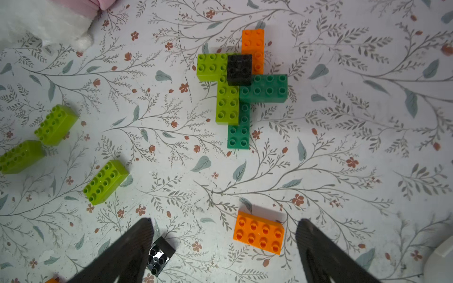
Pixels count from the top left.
Question: Which direction, left or right in the image, do you nudge the small black lego brick @ 239,62 to move it farther from the lime brick @ 109,178?
Answer: right

Question: If the photo were rotated 180 degrees, which side of the lime brick @ 109,178 would the small black lego brick @ 239,62 be on, left or right?
Answer: left

